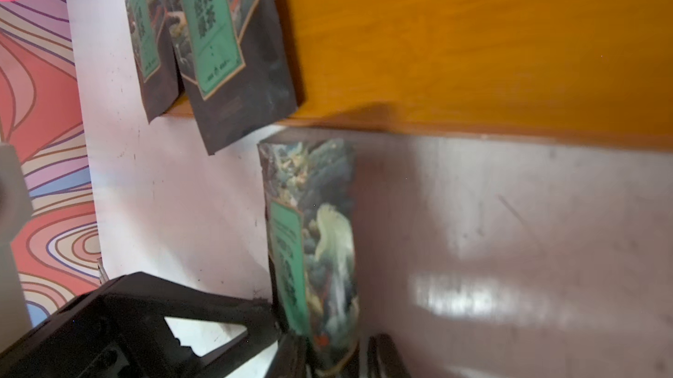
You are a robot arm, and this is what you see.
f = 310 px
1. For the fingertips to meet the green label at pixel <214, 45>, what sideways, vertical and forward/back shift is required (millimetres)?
49 millimetres to the left, 77 millimetres up and 62 millimetres forward, gripper frame.
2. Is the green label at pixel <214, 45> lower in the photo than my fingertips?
No.
